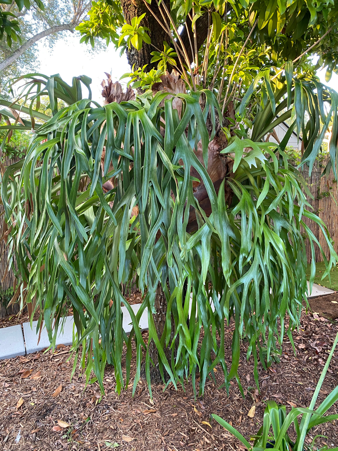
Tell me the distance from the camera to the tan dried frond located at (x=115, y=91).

1.87 metres

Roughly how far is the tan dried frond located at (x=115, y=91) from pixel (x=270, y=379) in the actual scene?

1.98 metres

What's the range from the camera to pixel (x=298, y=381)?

2.26 metres

